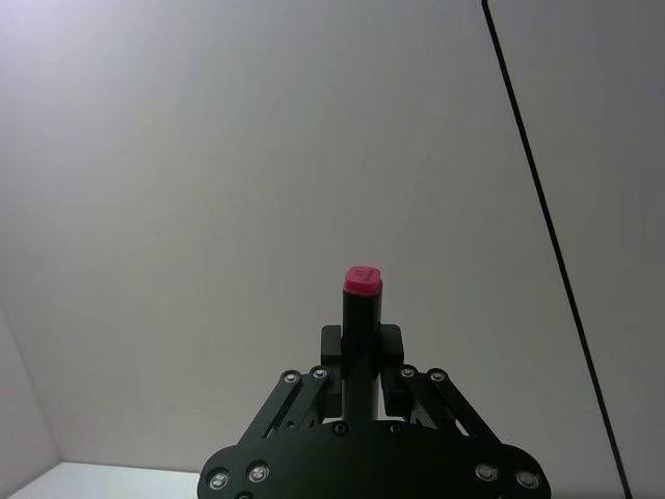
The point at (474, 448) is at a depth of 10.8 cm.
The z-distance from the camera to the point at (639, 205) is 29.2 cm.
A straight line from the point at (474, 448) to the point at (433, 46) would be 31.6 cm long.
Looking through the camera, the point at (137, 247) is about 56.2 cm away.
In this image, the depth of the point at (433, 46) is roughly 33.2 cm.
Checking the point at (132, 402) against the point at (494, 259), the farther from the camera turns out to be the point at (132, 402).
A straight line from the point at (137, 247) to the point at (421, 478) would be 55.1 cm long.
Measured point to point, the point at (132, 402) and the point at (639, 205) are 71.7 cm apart.
